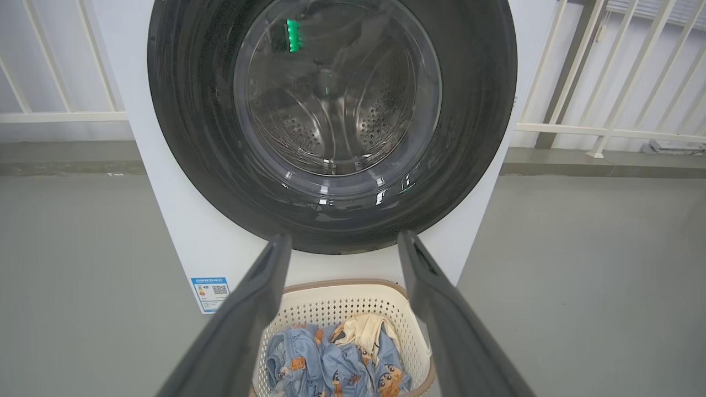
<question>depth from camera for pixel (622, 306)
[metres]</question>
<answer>~0.654 metres.</answer>
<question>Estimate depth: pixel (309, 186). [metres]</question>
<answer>~0.459 metres.</answer>
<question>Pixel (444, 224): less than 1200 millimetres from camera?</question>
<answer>Yes.</answer>
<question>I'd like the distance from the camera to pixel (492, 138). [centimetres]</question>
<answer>~38.7 centimetres.</answer>
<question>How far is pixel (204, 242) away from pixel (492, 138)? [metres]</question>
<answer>~0.496 metres.</answer>
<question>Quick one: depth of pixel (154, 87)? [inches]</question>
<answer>~12.5 inches.</answer>
